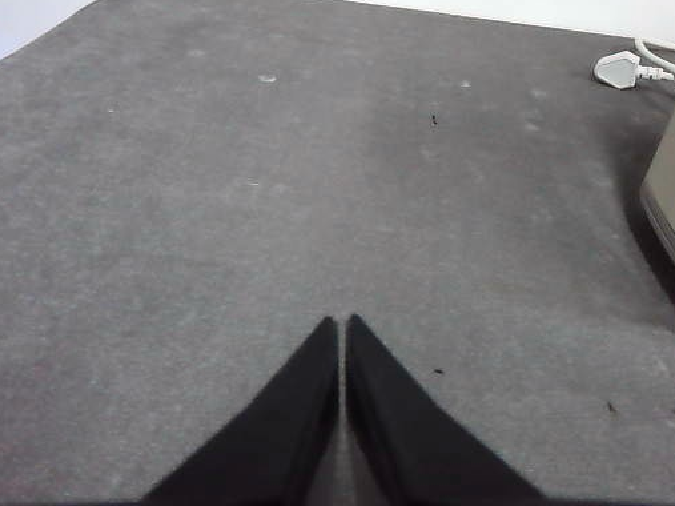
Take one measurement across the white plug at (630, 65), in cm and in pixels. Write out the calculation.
Real size ≈ 3.2 cm
Edges: (628, 51), (635, 85)
Size in pixels = √((635 - 628)² + (85 - 51)²) = 35 px
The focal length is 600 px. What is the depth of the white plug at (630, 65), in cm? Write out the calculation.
Depth = focal length · real size / size in pixels = 600 · 3.2 / 35 = 54.9 cm
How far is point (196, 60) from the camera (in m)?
0.533
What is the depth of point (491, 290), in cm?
31.6
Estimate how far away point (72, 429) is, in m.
0.229
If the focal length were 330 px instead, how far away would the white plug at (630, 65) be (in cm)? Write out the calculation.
Depth = focal length · real size / size in pixels = 330 · 3.2 / 35 = 30.2 cm
